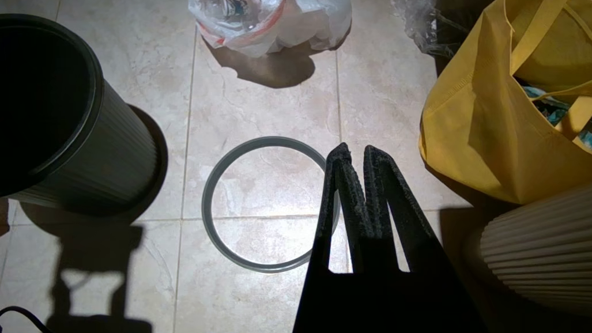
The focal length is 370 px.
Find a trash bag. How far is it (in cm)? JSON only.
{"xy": [263, 10], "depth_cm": 62.6}
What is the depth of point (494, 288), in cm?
75.1
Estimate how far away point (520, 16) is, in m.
0.52
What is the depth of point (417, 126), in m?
0.94
